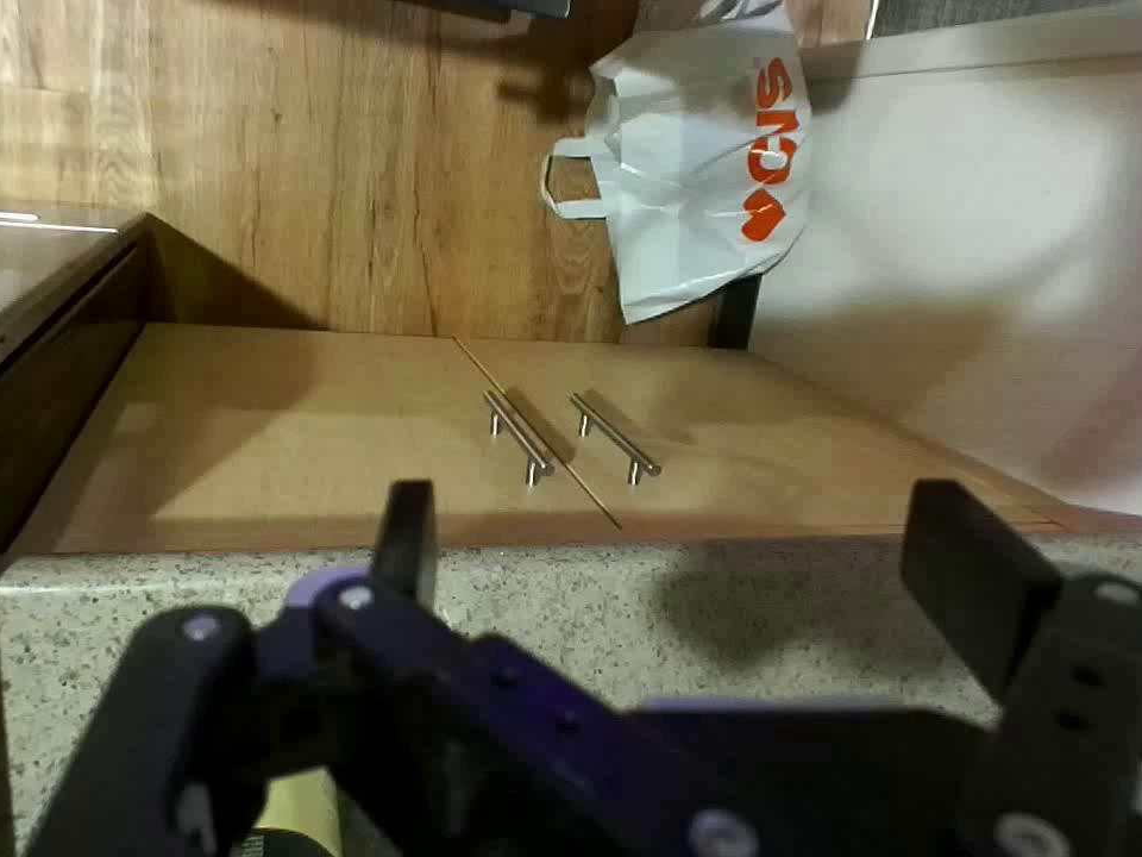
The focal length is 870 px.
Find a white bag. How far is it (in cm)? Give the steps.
Location: (695, 150)
Opposite edges: (556, 211), (808, 108)
Apparent size = √((808 − 556)² + (211 − 108)²) = 272 px
Actual size ≈ 37.1 cm
Depth = focal length × actual size / apparent size = 870 × 37.1 / 272 = 118.7 cm
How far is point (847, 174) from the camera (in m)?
1.140
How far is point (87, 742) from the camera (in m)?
0.088
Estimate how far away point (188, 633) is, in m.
0.104
